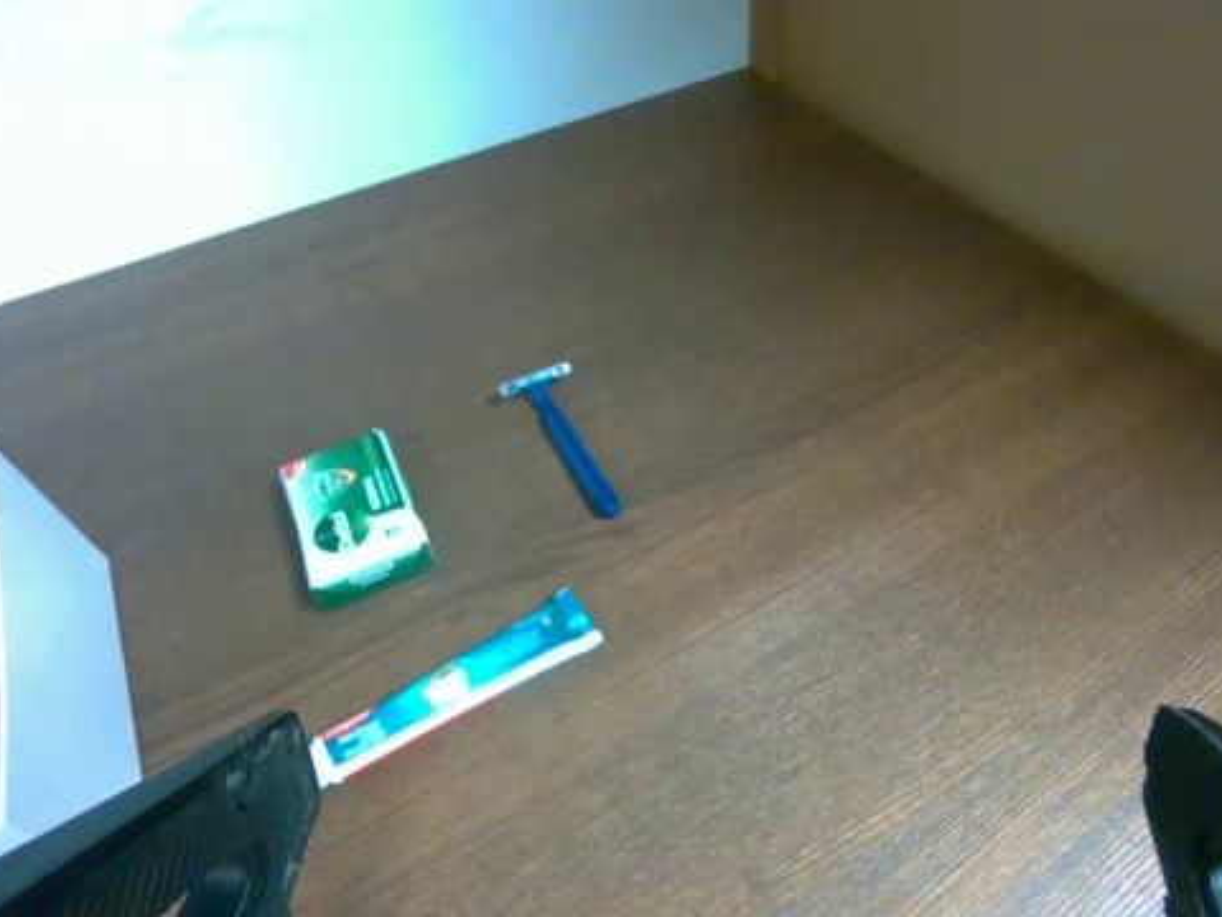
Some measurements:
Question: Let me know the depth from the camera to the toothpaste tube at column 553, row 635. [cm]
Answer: 38.3 centimeters

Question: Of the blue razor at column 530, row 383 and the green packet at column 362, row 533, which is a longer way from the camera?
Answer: the blue razor

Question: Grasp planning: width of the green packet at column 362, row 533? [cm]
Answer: 5.6 centimeters

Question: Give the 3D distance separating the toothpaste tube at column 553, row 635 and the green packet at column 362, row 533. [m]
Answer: 0.109 meters

